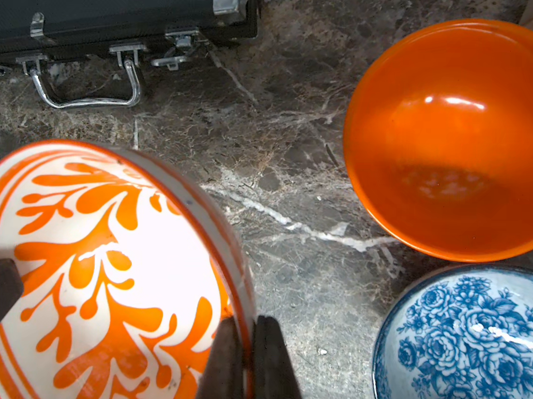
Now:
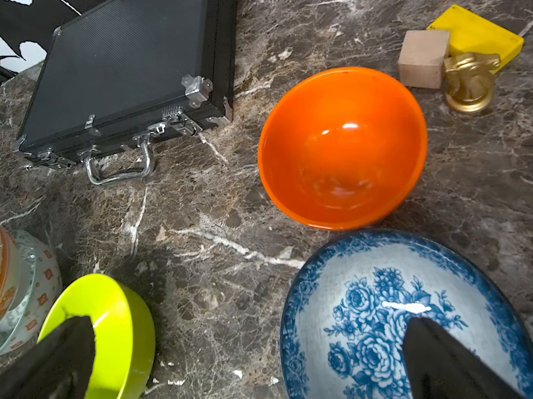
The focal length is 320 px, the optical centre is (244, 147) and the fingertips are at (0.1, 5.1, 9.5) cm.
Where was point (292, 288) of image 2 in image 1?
[389, 317]
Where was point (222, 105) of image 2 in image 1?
[253, 19]
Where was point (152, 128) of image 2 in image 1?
[142, 44]
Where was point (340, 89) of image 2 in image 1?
[476, 55]
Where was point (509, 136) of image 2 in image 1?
out of view
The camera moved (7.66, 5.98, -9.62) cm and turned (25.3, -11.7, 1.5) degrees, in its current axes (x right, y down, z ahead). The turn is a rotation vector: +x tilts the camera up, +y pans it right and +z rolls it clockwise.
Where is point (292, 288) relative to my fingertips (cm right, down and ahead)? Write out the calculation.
Same point in image 1: (389, 317)
Lens distortion: small
Without the rotation = (389, 317) rotated by (-25.3, 11.7, -1.5) degrees = (600, 635)
Parallax in y = 635 - 288 = 347 px
Pixels from centre = 635 - 147 = 488 px
Depth = (focal length * move down - pixels from centre * move ahead) / parallax = (320 * 5.98 - 488 * (-9.62)) / 347 = (1913.6 - (-4694.56)) / 347 = 6608.16 / 347 = 19.0 cm
Right of the camera: about 2.9 cm
Down from the camera: about 7.8 cm
From the fingertips = (right, down, depth) - fingertips = (2.9, 7.8, 19.0) - (0.1, 5.1, 9.5) = (2.8, 2.7, 9.5) cm
Would closing now pinch that exact spot? no
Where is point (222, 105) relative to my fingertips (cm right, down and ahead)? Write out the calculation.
Same point in image 1: (253, 19)
Lens distortion: small
Without the rotation = (253, 19) rotated by (-25.3, 11.7, -1.5) degrees = (316, 165)
Parallax in x = 316 - 222 = 94 px
Pixels from centre = 316 - 244 = 72 px
Depth = (focal length * move right - pixels from centre * move ahead) / parallax = (320 * 7.66 - 72 * (-9.62)) / 94 = (2451.2 - (-692.64)) / 94 = 3143.84 / 94 = 33.4 cm
Right of the camera: about -2.3 cm
Down from the camera: about -4.1 cm
From the fingertips = (right, down, depth) - fingertips = (-2.3, -4.1, 33.4) - (0.1, 5.1, 9.5) = (-2.4, -9.2, 23.9) cm
Would closing now pinch that exact spot? no
